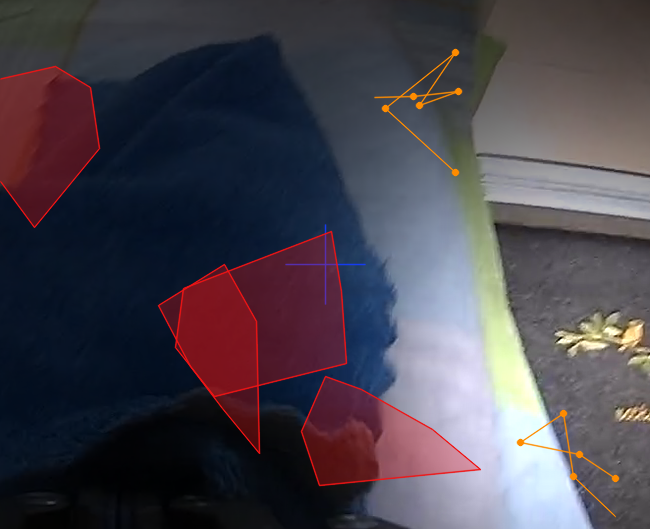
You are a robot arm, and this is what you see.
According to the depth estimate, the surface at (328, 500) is 135 mm from the camera.
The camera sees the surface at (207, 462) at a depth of 119 mm.
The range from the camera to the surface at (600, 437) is 705 mm.
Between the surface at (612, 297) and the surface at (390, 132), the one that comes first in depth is the surface at (390, 132).
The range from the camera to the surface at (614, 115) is 1185 mm.
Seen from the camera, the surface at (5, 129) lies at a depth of 265 mm.
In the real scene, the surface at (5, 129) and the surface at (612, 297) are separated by 744 mm, point to point.
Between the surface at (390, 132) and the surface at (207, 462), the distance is 179 mm.
